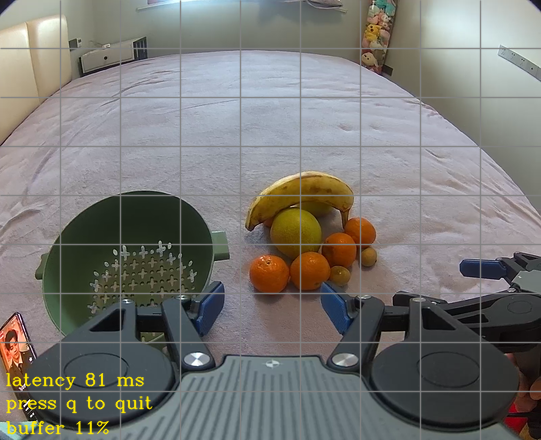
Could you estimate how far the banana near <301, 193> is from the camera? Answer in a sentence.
The camera is 309 millimeters from the banana near <301, 193>.
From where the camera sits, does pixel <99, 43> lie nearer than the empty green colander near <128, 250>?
no
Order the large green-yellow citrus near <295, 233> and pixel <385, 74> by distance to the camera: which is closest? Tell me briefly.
The large green-yellow citrus near <295, 233>, it seems.
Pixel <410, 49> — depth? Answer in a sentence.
Pixel <410, 49> sits about 1608 millimeters away.
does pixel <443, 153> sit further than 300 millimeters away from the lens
yes
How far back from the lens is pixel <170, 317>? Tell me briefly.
Roughly 83 millimeters.
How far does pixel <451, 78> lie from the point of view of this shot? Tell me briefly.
Approximately 1326 millimeters.
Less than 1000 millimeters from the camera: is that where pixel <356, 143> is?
yes
